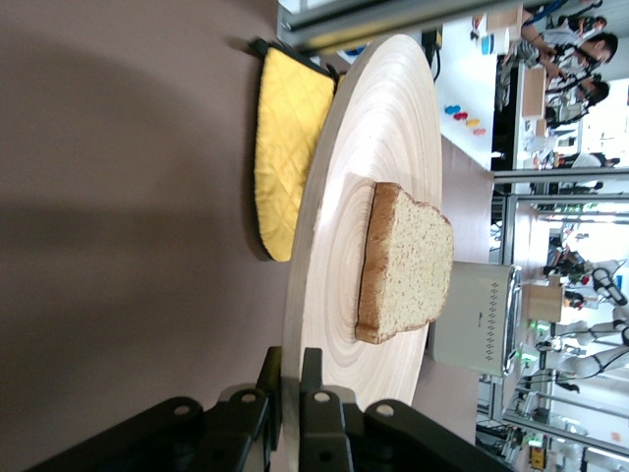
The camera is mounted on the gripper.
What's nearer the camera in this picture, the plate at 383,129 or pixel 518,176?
the plate at 383,129
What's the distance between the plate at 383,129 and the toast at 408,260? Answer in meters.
0.092 m
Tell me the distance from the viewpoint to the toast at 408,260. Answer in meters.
0.269 m
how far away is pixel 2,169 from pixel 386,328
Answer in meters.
0.260 m
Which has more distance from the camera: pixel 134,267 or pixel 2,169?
pixel 134,267
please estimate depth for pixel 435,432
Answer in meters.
0.101 m
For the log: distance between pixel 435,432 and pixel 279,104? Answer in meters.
0.372 m
